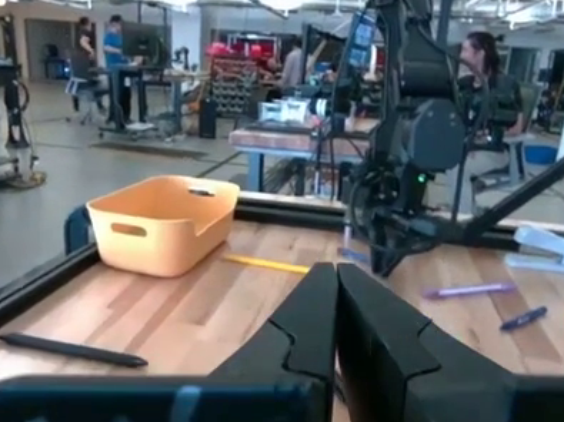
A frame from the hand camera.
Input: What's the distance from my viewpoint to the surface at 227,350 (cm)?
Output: 43.9
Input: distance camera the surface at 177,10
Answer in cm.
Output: 487.4
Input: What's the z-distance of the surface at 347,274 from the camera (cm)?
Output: 9.8
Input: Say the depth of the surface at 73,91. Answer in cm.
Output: 491.5
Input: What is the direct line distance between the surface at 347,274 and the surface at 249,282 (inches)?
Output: 19.0
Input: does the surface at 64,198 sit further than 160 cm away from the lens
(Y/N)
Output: Y
